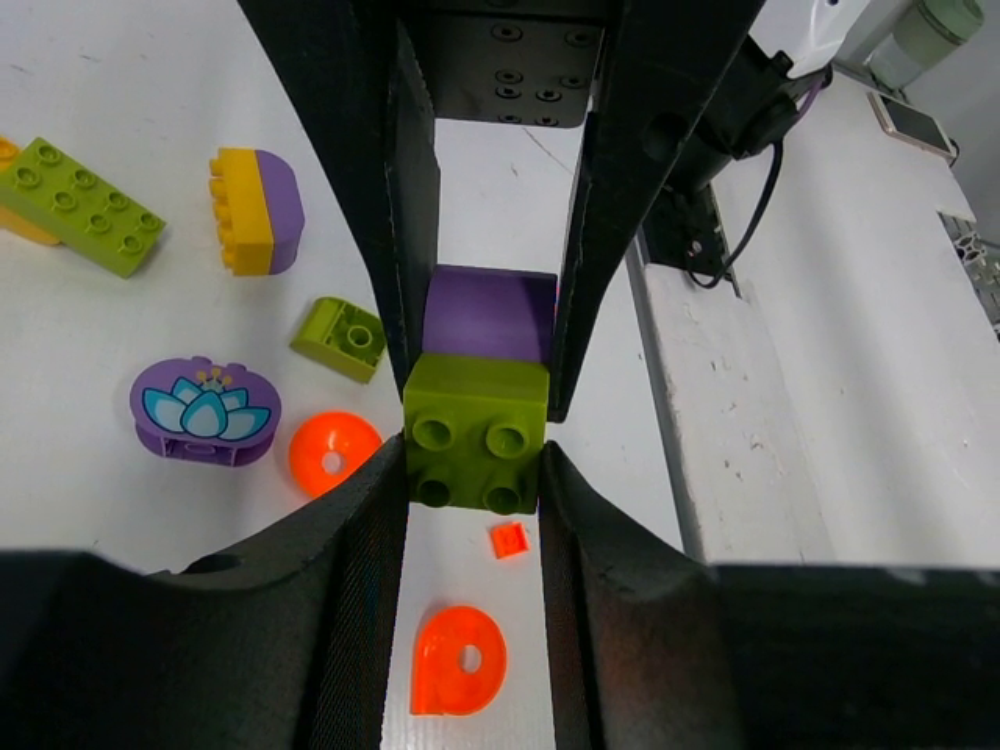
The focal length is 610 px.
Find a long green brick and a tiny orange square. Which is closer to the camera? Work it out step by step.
Long green brick: at (78, 200), depth ≈ 28.9 cm
Tiny orange square: at (507, 542), depth ≈ 33.3 cm
Depths: 28.9 < 33.3
Closer: long green brick
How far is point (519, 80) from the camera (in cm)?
14.0
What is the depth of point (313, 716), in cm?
7.4
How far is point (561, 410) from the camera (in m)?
0.15
